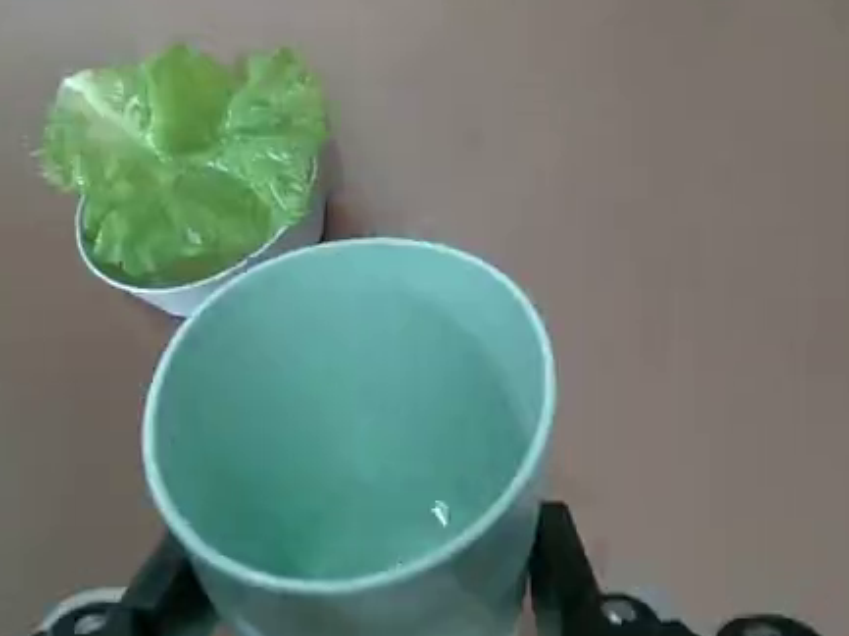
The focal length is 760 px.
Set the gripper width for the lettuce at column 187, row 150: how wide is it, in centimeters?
Approx. 12.6 cm
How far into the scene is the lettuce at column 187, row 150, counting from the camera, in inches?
Approx. 14.1 in
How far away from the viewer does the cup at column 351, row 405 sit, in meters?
Approx. 0.170 m
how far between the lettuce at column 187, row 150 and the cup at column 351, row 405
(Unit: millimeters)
Approx. 226 mm
